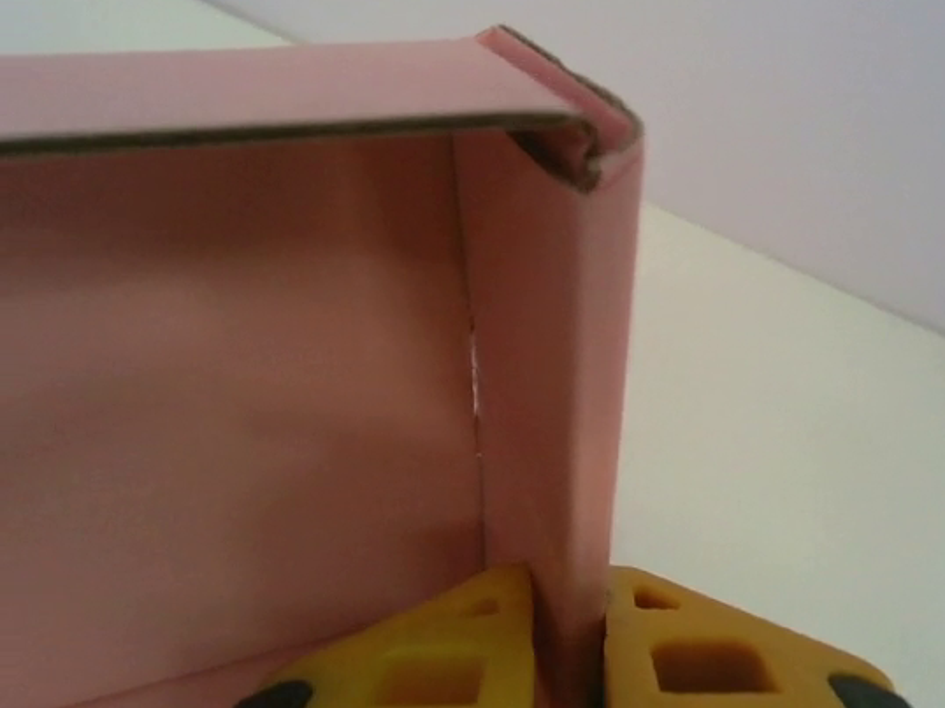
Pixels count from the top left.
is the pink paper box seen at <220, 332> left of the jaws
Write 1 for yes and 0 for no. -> 1
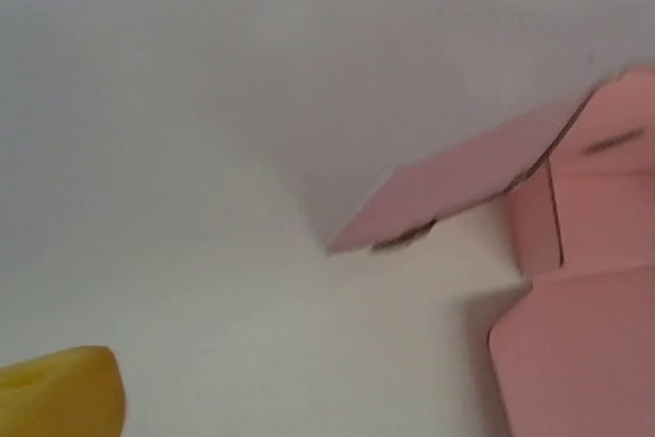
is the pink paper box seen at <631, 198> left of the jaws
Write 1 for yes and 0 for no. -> 0
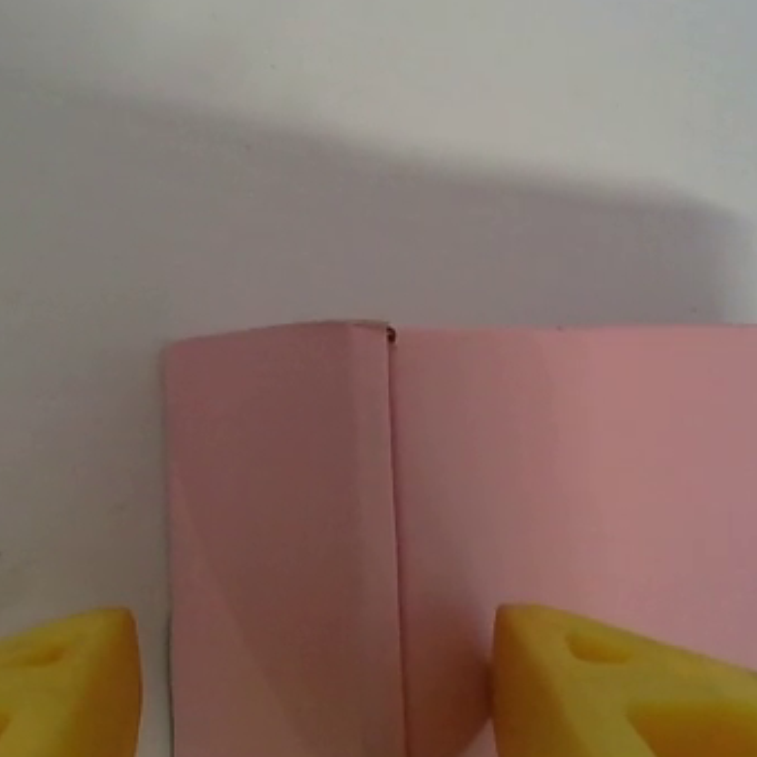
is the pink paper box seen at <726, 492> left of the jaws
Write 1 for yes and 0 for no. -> 0
